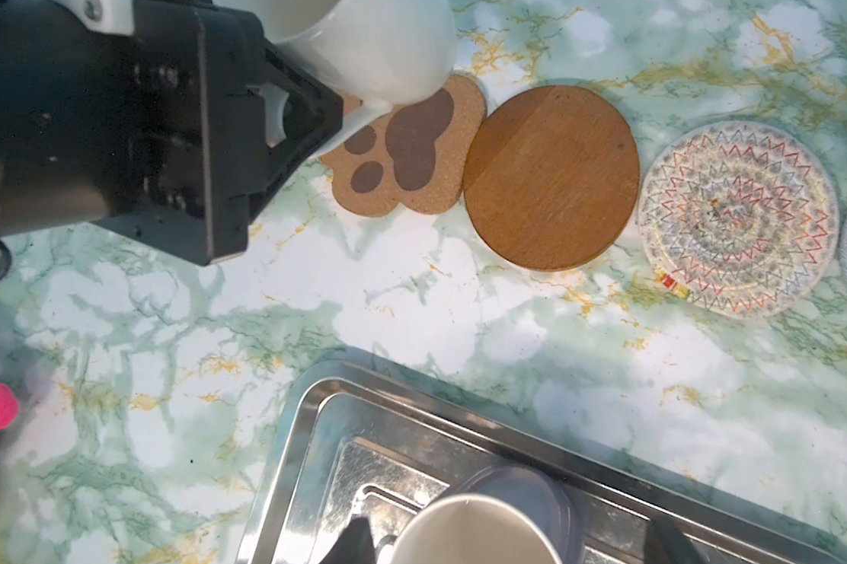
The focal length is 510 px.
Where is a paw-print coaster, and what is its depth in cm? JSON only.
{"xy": [398, 164], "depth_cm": 34.6}
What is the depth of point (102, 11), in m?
0.132
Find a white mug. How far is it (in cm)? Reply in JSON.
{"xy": [337, 9], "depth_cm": 19.0}
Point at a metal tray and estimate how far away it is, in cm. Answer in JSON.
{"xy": [372, 447], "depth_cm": 32.4}
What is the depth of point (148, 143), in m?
0.145
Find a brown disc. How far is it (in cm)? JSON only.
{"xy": [551, 180], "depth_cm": 31.6}
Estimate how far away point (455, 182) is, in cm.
33.5
